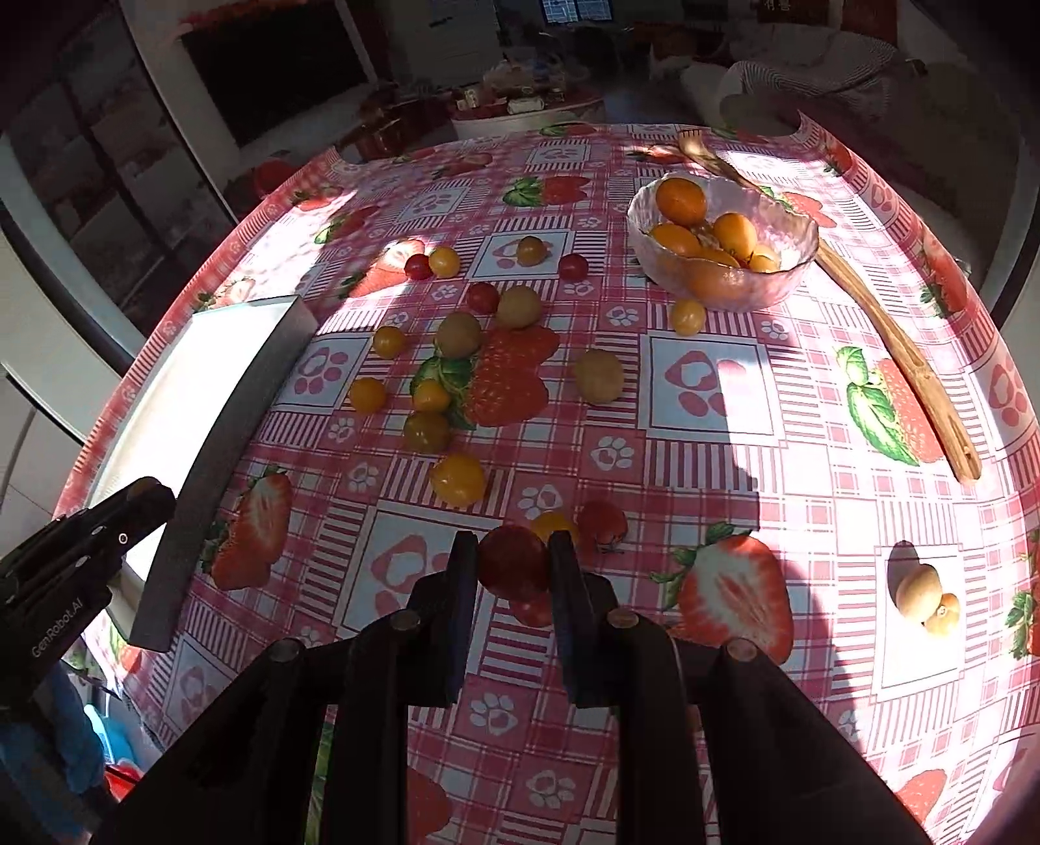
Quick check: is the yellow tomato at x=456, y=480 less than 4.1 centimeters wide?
Yes.
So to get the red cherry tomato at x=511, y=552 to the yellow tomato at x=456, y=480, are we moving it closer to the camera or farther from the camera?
Farther.
